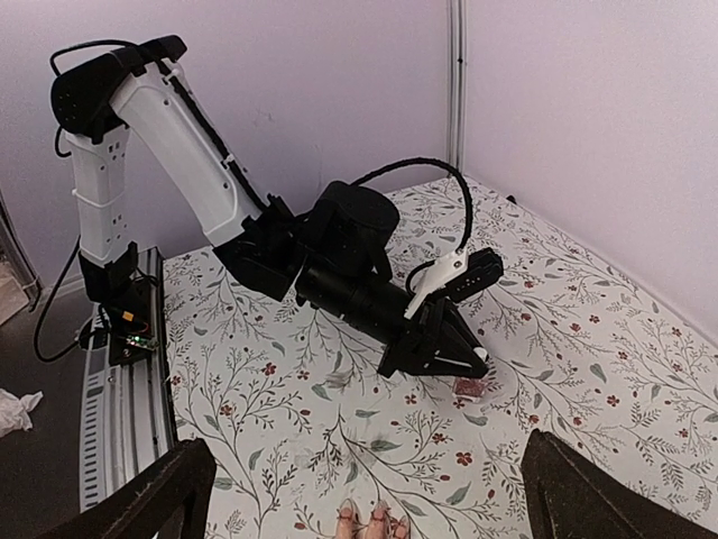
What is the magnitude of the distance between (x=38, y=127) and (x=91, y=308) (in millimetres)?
345

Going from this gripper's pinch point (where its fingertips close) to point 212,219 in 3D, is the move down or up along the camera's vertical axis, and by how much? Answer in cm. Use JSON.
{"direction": "up", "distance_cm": 9.6}

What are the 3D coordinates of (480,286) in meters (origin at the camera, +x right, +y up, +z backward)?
(0.104, -0.017, -0.318)

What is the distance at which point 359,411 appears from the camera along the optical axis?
404 millimetres

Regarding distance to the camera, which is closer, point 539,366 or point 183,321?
point 539,366

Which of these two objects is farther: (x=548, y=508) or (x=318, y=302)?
(x=318, y=302)

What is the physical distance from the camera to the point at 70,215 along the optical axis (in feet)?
1.92

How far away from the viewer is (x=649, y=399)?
1.174ft

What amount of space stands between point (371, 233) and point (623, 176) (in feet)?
1.63

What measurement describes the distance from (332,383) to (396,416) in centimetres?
8.7

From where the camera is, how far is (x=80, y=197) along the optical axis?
14.25 inches

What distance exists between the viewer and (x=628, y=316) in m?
0.47

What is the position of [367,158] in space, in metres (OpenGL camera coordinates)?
(0.016, 0.242, -0.834)

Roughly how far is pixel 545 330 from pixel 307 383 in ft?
1.05

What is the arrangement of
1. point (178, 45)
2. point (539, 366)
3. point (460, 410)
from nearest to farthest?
point (178, 45), point (460, 410), point (539, 366)

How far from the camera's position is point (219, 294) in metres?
0.58

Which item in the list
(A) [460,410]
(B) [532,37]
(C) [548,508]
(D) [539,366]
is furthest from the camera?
(B) [532,37]

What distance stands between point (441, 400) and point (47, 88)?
785mm

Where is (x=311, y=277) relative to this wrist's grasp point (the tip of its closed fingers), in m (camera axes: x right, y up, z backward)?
(-0.046, 0.042, -0.257)

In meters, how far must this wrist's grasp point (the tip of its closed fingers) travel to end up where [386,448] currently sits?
0.30

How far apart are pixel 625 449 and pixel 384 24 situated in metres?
0.83

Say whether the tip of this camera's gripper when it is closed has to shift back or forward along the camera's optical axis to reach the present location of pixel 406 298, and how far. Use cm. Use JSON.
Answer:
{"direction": "forward", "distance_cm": 26.5}

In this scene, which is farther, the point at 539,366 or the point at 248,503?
the point at 539,366

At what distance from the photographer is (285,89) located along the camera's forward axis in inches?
26.61

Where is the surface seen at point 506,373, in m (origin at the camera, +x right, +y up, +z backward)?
(0.176, -0.127, -0.425)

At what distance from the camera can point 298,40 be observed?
63.5 centimetres

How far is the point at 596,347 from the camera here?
437 mm
